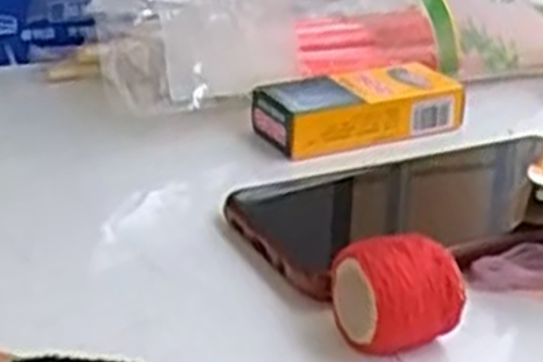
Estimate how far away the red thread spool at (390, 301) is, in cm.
34.5
